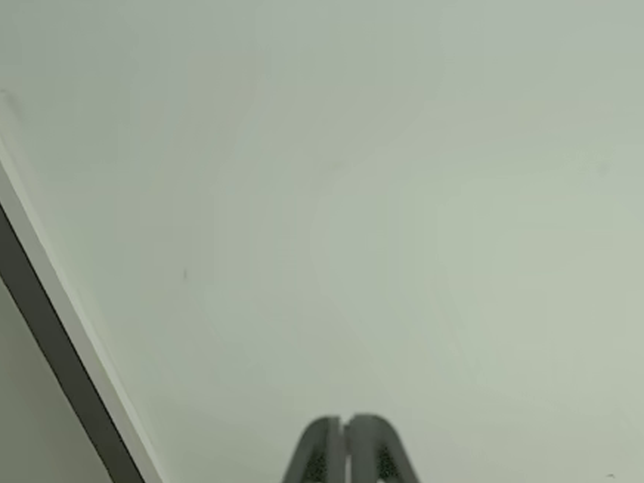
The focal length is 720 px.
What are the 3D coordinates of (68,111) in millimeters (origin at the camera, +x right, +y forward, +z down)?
(-236, 708, -119)

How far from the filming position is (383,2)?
0.636 meters

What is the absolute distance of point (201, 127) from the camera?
69.4 cm

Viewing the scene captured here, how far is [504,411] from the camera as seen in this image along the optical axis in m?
0.758

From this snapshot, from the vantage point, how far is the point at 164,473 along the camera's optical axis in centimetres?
85.5

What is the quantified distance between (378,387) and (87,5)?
0.456 m

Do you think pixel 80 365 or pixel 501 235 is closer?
pixel 501 235

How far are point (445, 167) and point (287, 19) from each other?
0.186 m

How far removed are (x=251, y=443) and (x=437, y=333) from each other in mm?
261

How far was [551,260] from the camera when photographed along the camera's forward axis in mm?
694

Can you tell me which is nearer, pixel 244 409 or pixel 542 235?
pixel 542 235

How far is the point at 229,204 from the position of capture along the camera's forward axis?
0.719m

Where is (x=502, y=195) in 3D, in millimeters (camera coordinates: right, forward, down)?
(167, 679, -40)

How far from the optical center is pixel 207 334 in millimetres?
775

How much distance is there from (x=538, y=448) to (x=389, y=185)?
339mm

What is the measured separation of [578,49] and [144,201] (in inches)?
16.38

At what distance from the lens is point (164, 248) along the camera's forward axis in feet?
2.444

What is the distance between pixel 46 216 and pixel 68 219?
0.077 ft

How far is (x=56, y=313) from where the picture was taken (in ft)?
2.548

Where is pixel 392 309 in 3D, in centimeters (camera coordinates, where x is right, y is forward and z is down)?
(7.2, 73.5, 6.9)
